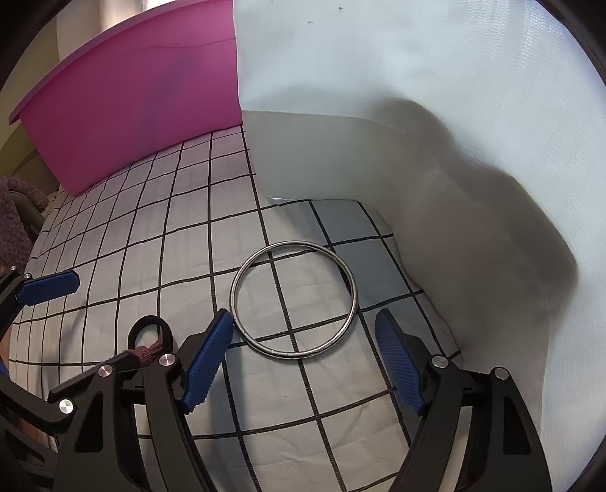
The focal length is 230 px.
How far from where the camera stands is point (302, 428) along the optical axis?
89 mm

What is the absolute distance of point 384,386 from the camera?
10.0 cm

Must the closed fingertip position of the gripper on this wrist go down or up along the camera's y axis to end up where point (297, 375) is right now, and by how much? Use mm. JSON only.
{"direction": "down", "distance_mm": 22}

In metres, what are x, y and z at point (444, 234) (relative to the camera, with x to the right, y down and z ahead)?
(0.072, -0.012, 0.103)

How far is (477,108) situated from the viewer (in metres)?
0.062

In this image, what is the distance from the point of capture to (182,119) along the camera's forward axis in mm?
217

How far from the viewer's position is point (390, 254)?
0.147 meters

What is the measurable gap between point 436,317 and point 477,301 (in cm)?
3.7

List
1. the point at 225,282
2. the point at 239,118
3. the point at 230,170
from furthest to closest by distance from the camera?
1. the point at 239,118
2. the point at 230,170
3. the point at 225,282

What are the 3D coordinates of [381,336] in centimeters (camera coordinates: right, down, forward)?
(3.8, 3.9, 10.7)

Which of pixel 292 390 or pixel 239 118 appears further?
pixel 239 118

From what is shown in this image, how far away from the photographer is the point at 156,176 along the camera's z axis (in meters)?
0.204

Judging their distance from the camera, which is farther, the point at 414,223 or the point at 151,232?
the point at 151,232

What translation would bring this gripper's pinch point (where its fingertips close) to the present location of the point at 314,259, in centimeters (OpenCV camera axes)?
(0.5, -3.6, 1.5)

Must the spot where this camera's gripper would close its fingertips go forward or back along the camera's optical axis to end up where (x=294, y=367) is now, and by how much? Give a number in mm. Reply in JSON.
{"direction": "back", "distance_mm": 22}

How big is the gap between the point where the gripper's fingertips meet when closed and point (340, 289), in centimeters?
2.7

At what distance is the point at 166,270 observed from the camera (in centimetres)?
13.9

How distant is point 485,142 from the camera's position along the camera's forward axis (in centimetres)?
6.5

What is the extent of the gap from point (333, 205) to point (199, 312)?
0.394 feet

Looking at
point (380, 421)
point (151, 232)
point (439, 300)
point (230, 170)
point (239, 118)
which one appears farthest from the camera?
point (239, 118)

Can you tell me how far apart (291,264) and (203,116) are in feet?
0.750

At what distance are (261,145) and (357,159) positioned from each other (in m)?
0.068

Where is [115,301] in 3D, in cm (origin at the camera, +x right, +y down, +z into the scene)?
(-13.5, 3.1, 12.4)

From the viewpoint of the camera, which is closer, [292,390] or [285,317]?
[292,390]

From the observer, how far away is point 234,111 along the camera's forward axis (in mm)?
241

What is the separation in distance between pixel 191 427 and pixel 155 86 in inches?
12.01
